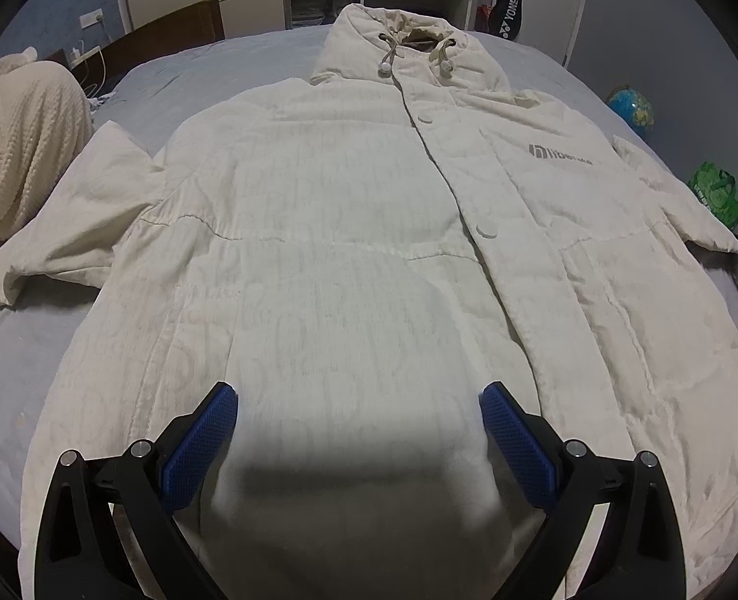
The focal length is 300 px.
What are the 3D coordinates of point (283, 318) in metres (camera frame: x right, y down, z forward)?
(-0.038, 0.008, 0.129)

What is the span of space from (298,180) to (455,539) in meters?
0.22

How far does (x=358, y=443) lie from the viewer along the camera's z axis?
94mm

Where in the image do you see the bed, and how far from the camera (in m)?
[205,81], 0.436 m

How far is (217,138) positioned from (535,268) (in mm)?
282

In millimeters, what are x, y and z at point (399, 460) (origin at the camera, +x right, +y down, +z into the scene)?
(10, 54, 91)

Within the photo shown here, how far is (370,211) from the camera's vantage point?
190 mm

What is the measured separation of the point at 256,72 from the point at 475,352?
61.4cm

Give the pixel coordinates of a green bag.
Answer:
[715, 193]

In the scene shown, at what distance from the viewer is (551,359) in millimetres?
129

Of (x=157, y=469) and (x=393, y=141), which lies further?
(x=393, y=141)

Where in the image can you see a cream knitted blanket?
(24, 149)

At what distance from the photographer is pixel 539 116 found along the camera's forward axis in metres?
0.28

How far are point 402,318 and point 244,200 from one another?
135 mm

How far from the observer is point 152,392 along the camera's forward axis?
0.309 feet

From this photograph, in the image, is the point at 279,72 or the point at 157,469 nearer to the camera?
the point at 157,469

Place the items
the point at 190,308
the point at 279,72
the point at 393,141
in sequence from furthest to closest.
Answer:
the point at 279,72 → the point at 393,141 → the point at 190,308

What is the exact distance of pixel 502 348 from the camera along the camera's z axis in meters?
0.13

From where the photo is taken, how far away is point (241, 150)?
0.695 ft

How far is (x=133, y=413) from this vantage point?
3.35 inches

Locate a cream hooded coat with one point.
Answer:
(341, 256)
